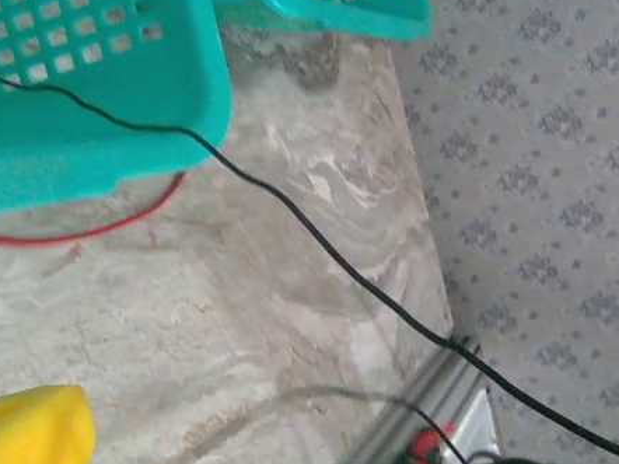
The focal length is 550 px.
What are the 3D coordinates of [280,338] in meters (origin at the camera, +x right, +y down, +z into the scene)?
(-0.019, 0.072, 0.382)

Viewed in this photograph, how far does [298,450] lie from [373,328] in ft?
0.47

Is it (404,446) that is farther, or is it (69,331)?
(404,446)

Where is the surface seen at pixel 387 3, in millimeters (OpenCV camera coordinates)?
(64, -189, 443)

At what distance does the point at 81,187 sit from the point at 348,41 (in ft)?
1.45

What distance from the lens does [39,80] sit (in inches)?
9.00

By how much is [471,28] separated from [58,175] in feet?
2.04

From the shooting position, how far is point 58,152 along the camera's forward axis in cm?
14.7

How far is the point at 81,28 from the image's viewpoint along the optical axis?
21.9 cm

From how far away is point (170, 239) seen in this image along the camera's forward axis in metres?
0.32

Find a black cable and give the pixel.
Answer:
[322, 239]

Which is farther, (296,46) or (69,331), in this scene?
(296,46)

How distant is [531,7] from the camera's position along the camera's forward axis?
2.024 feet

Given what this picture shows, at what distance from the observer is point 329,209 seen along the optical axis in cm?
46.3

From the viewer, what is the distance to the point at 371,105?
0.57 m

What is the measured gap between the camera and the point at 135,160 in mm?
169

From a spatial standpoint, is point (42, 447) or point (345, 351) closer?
point (42, 447)

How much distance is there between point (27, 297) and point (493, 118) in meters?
0.57
